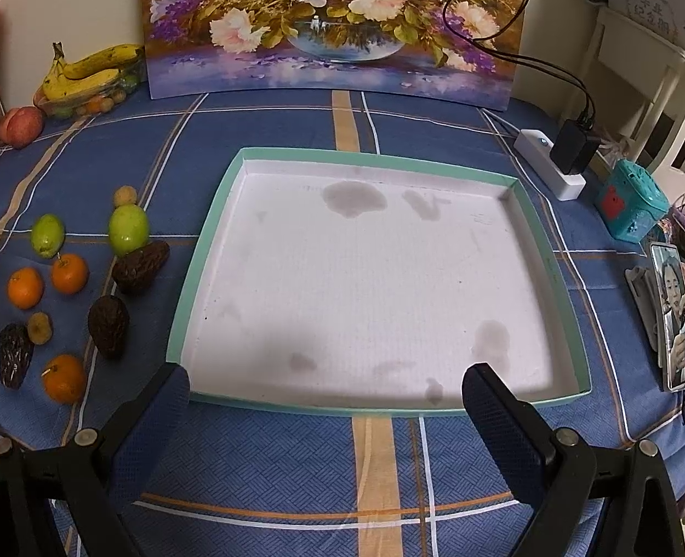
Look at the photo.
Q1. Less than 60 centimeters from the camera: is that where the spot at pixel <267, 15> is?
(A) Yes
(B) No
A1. A

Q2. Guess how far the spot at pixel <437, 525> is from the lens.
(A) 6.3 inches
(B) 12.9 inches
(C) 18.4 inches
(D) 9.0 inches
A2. A

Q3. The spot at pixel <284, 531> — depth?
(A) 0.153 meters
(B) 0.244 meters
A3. A

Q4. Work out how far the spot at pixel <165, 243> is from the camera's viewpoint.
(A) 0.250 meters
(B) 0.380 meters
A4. A

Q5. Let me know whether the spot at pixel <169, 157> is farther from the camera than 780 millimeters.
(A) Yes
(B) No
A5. B

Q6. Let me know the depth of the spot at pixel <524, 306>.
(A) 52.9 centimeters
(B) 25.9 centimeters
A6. B

